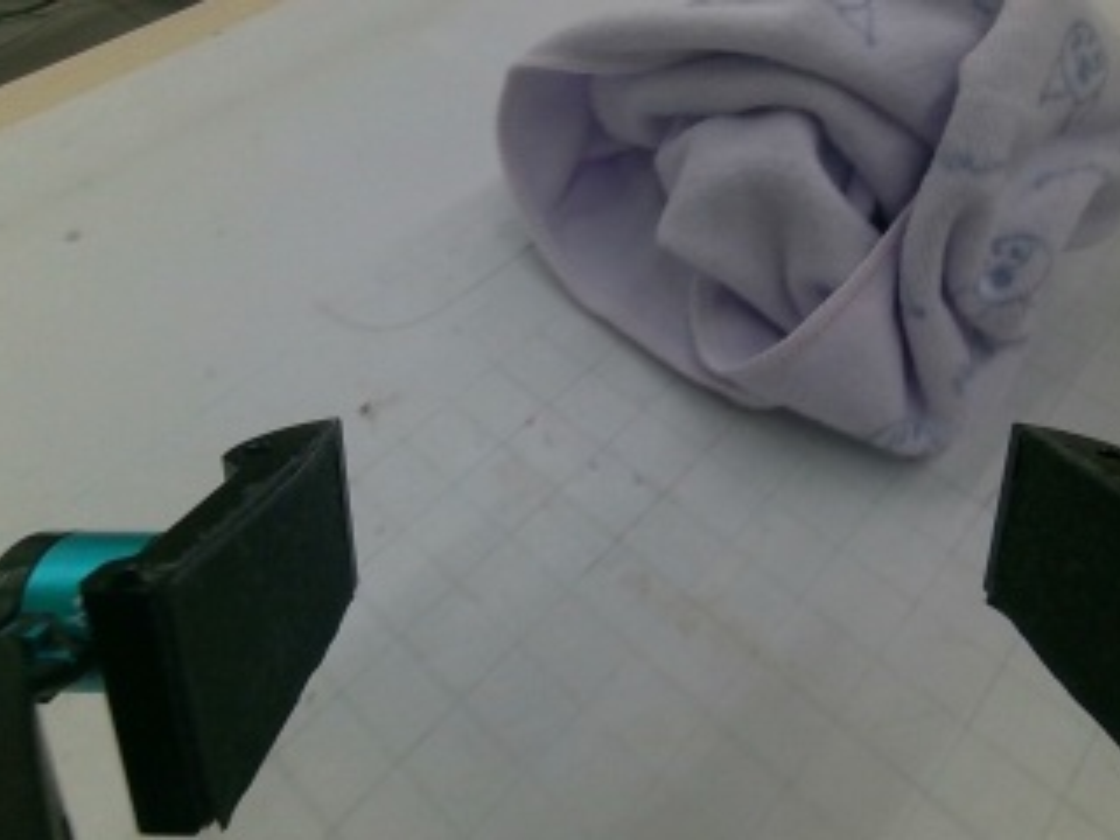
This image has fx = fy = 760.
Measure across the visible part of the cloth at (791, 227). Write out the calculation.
Actual size ≈ 18.2 cm
Endpoints: (530, 227), (1114, 227)
Size in pixels = 1114 − 530 = 584 px
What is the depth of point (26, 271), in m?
0.279
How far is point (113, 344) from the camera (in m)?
0.257
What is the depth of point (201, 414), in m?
0.239
